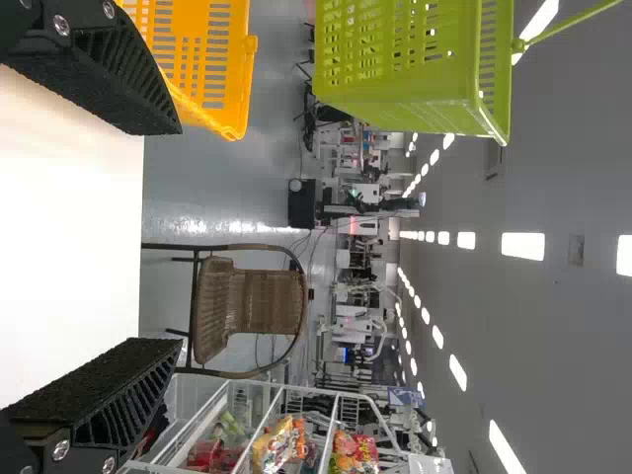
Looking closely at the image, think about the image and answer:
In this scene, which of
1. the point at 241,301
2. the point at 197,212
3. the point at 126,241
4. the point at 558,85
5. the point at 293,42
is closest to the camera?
the point at 126,241

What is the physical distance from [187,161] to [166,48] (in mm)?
1769

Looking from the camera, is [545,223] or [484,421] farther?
[484,421]

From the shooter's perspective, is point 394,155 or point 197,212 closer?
point 197,212

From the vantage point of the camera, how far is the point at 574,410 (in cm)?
312.5

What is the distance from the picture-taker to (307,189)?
14.933 feet

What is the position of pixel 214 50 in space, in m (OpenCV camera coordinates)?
(-0.137, -0.239, 0.502)

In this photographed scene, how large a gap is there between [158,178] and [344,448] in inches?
60.29

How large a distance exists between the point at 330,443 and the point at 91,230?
1419mm

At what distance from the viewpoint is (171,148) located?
2005mm

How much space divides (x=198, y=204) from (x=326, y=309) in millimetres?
6356

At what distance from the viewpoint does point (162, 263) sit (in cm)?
197.2

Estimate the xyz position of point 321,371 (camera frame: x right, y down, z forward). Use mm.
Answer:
(21, 2785, 7878)

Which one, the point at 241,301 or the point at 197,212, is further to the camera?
the point at 197,212

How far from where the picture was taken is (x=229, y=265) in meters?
1.768

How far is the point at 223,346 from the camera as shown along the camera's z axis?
5.799 feet

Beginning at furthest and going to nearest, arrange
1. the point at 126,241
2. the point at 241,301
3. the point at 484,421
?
the point at 484,421
the point at 241,301
the point at 126,241

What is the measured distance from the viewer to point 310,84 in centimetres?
524.7

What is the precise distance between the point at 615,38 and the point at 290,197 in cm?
321.5

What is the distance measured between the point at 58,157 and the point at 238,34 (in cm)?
26.5

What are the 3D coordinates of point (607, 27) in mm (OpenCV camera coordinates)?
(2186, -1585, 2940)

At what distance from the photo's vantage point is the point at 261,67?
3.374 meters

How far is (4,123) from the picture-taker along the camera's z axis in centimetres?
38.2
